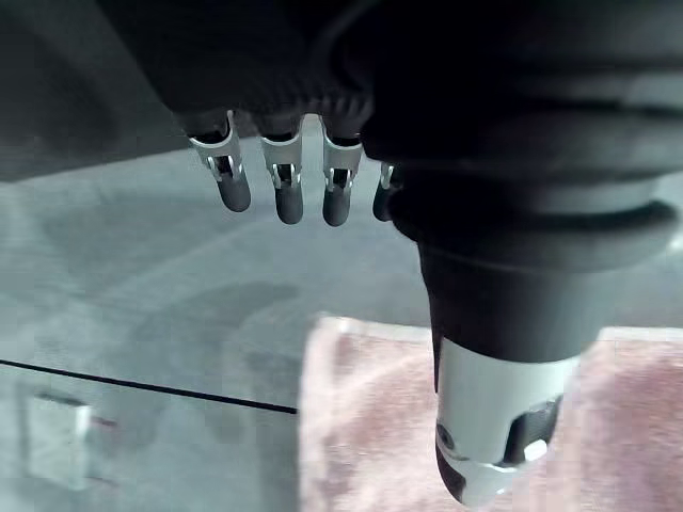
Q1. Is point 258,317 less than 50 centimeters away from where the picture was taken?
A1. yes

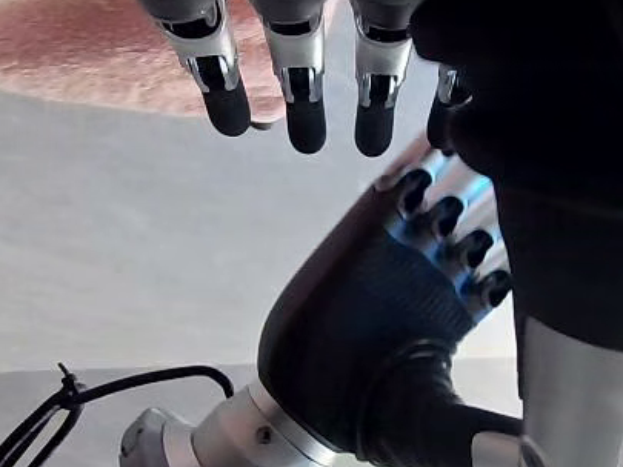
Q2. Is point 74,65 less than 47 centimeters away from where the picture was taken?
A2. yes

